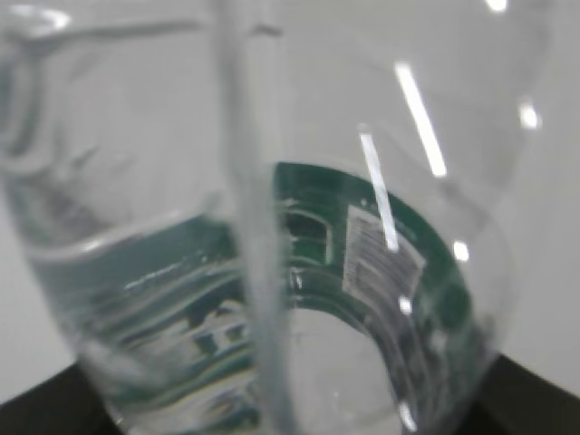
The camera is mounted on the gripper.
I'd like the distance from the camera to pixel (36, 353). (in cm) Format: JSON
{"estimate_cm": 32.2}
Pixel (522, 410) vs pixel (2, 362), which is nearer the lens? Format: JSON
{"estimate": "pixel (522, 410)"}
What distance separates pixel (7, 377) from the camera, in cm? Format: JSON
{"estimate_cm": 28.8}
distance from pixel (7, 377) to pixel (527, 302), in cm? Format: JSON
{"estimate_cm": 34.3}
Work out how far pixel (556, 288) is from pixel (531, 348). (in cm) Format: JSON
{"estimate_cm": 4.3}
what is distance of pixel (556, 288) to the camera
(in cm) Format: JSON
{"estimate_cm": 29.7}
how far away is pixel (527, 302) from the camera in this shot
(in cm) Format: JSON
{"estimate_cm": 29.8}
